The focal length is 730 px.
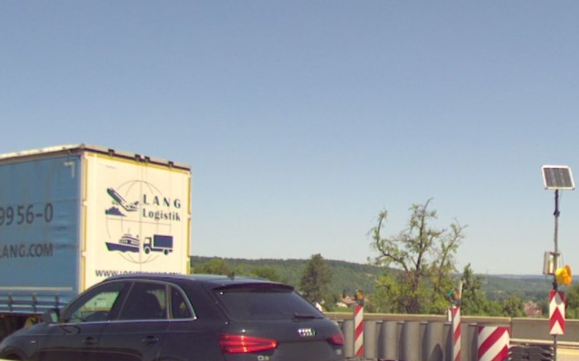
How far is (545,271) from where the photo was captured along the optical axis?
12.3m

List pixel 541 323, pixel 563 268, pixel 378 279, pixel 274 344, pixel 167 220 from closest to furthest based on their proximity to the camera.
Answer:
pixel 274 344 < pixel 563 268 < pixel 167 220 < pixel 541 323 < pixel 378 279

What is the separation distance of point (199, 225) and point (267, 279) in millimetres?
8374

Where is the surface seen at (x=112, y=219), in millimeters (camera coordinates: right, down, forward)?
(-3017, 689, 13226)

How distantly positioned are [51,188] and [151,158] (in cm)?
183

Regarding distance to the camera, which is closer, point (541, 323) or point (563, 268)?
point (563, 268)

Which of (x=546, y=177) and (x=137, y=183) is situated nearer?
(x=546, y=177)

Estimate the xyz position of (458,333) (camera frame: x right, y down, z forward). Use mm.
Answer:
(3071, 2707, 12925)

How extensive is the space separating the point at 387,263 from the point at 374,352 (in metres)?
49.1

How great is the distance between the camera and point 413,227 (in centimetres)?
5454

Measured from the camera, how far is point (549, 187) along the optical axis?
12.4 m

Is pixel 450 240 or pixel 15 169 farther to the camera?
pixel 450 240

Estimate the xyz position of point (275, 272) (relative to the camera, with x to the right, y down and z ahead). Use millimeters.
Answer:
(-116, 843, 6894)

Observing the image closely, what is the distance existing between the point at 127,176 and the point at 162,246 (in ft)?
4.69

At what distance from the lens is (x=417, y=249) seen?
5518 centimetres

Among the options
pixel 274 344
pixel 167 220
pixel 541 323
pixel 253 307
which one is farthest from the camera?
pixel 541 323

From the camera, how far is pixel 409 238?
54379mm

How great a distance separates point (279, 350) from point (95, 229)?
25.8 feet

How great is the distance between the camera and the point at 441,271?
5459 cm

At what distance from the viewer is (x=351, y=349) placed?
6169 millimetres

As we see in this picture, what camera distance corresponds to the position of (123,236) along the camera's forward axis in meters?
13.4

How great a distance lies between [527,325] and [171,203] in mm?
11977

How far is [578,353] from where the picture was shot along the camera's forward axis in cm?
1866
